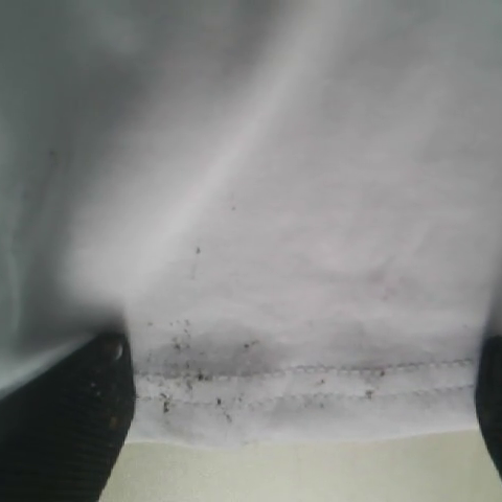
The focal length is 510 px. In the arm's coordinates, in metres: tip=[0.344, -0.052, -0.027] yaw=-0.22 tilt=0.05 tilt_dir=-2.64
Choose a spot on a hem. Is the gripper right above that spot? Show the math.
Hem: pixel (317, 382)
Spot straight below the gripper: (302, 367)
Offset right in the picture ≈ 0.004 m
Offset up in the picture ≈ 0.001 m
Picture right, in the arm's axes = (cos(yaw), sin(yaw)) = (cos(-0.22), sin(-0.22)) = (0.976, -0.218)
Picture up, in the arm's axes = (-sin(yaw), cos(yaw)) = (0.218, 0.976)
Move = offset right × picture right + offset up × picture up = 0.004 × (0.976, -0.218) + 0.001 × (0.218, 0.976) = (0.004, 0.000) m
Target = tip + move = (0.344, -0.052) + (0.004, 0.000) = (0.348, -0.052) m
Length of the move = √(0.004² + 0.000²) = 0.004 m
Lined up (within 0.02 m)? 0.004 < 0.02, so yes
